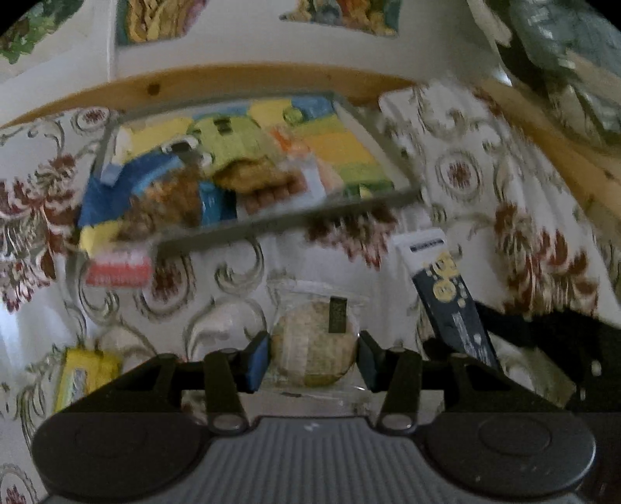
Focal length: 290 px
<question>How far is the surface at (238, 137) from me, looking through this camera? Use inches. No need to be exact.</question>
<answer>around 13 in</answer>
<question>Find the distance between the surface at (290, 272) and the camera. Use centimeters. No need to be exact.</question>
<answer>around 25 cm</answer>
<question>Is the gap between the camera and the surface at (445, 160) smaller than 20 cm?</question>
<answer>no</answer>
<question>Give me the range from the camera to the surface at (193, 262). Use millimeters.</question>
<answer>around 234 mm</answer>
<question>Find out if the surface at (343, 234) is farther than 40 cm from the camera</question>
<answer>no</answer>
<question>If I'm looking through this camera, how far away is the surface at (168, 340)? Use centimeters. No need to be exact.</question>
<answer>around 20 cm</answer>
